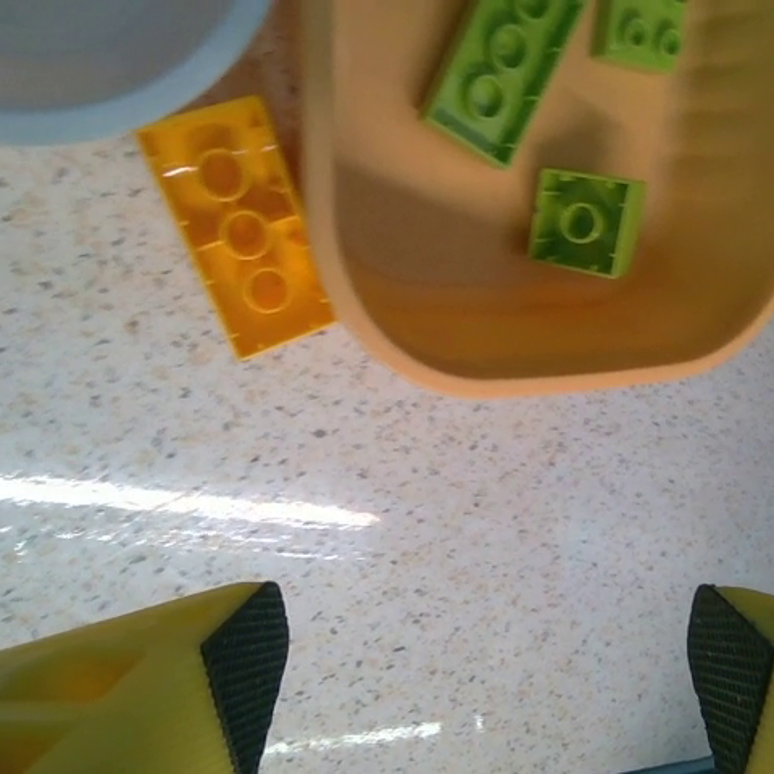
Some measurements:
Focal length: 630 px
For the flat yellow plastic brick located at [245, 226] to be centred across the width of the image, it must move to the right.
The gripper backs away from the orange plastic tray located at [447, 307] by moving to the right.
